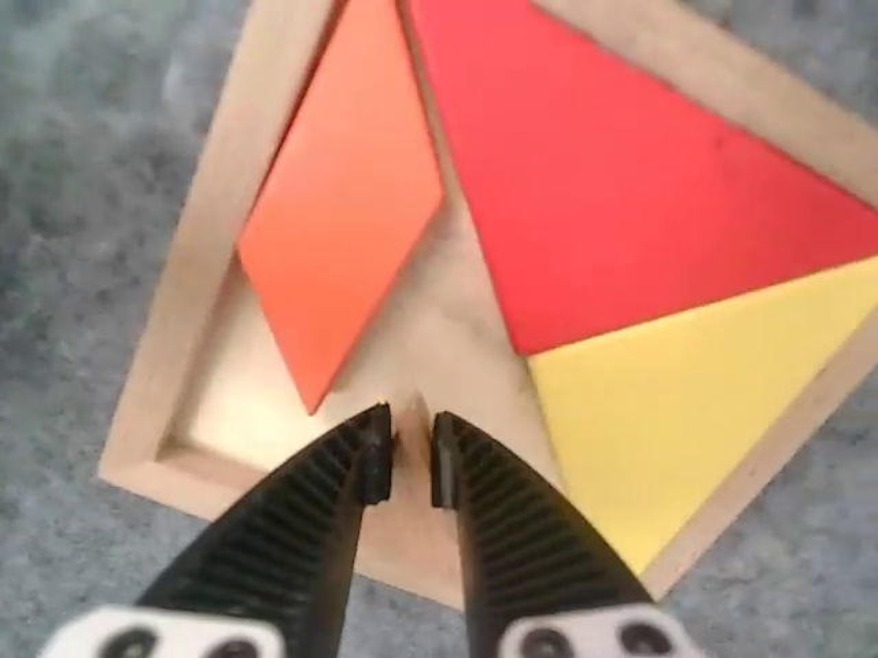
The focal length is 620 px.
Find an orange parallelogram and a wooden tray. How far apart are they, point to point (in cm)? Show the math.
Orange parallelogram: at (345, 206), depth ≈ 10.0 cm
Wooden tray: at (194, 288), depth ≈ 10.8 cm
Offset across the image ≈ 3.0 cm
Depth offset = 10.8 − 10.0 = 0.8 cm
Total distance = √(offset across the image² + depth offset²) = √(3.0² + 0.8²) = 3.1 cm
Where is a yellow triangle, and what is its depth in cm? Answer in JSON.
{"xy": [672, 413], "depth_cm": 11.7}
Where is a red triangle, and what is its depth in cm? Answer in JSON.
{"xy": [618, 180], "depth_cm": 9.7}
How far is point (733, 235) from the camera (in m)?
0.10
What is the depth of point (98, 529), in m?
0.14
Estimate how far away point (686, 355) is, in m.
0.11
